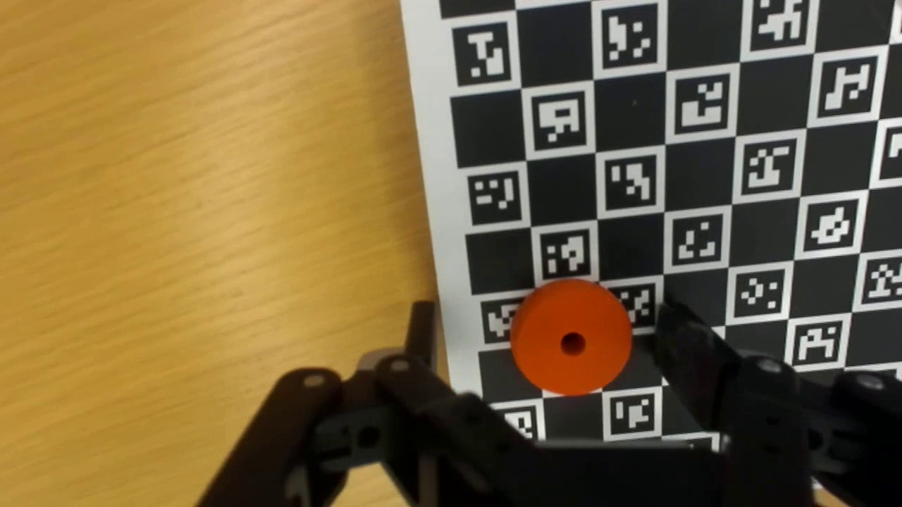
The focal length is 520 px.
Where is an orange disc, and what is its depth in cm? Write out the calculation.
Location: (572, 370)
Opposite edges: (510, 337), (631, 337)
Span in pixels = 631 - 510 = 121 px
Real span ≈ 3.6 cm
Distance = focal length * real span / span in pixels = 520 * 3.6 / 121 = 15.5 cm
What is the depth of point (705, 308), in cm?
16.4
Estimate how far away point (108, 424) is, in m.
0.19
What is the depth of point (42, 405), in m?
0.19
